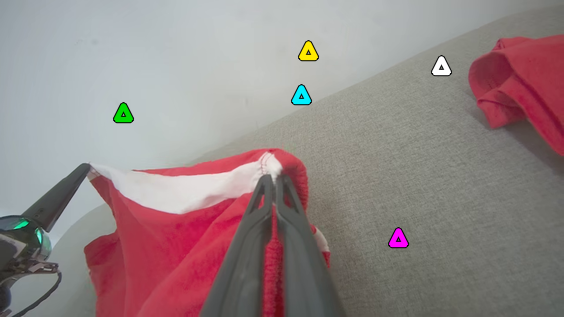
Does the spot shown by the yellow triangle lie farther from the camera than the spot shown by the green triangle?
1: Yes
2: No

2: No

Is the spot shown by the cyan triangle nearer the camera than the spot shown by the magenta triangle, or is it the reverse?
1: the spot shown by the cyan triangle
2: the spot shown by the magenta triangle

2: the spot shown by the magenta triangle

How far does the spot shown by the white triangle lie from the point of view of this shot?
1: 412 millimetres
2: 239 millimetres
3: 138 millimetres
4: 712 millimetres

2: 239 millimetres

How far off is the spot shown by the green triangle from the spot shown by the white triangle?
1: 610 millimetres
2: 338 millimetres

1: 610 millimetres

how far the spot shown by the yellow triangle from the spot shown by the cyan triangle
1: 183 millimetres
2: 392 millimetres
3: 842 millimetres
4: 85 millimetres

4: 85 millimetres

